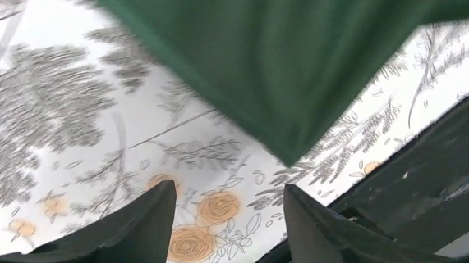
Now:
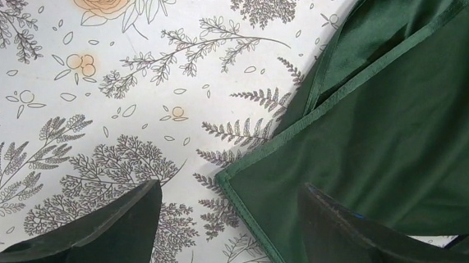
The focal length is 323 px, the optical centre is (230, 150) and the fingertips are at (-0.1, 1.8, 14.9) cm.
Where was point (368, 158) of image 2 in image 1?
out of view
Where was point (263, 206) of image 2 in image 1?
[179, 16]
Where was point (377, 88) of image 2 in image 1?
out of view
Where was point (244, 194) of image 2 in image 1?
[142, 0]
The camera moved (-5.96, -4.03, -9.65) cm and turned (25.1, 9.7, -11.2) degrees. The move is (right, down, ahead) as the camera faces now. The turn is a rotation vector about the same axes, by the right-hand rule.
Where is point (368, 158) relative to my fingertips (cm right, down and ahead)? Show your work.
In image 1: out of view, so can't triangulate
Estimated depth ≈ 23.6 cm
Right of the camera = (x - centre x) * depth / focal length = (368 - 230) * 23.6 / 323 = 10.1 cm
Down from the camera = (y - centre y) * depth / focal length = (158 - 150) * 23.6 / 323 = 0.6 cm
Offset = (right, down, depth) - fingertips = (10.1, 0.6, 23.6) - (-0.1, 1.8, 14.9) = (10.2, -1.2, 8.7) cm
Between the fingers? no
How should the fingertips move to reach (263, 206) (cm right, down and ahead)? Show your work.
In image 1: (179, 16)
Lens distortion: small
Without the rotation = (179, 16) rotated by (-25.1, -9.7, 11.2) degrees = (140, 150)
Shift in x = 140 - 263 = -123 px
Pixels from centre = 140 - 230 = -90 px
Depth = (focal length * move right - pixels from centre * move ahead) / shift = (323 * (-5.96) - (-90) * (-9.65)) / (-123) = (-1925.08 - 868.5) / (-123) = -2793.58 / (-123) = 22.7 cm
Right of the camera = (x - centre x) * depth / focal length = (263 - 230) * 22.7 / 323 = 2.3 cm
Down from the camera = (y - centre y) * depth / focal length = (206 - 150) * 22.7 / 323 = 3.9 cm
Offset = (right, down, depth) - fingertips = (2.3, 3.9, 22.7) - (-0.1, 1.8, 14.9) = (2.4, 2.1, 7.8) cm
Between the fingers? no
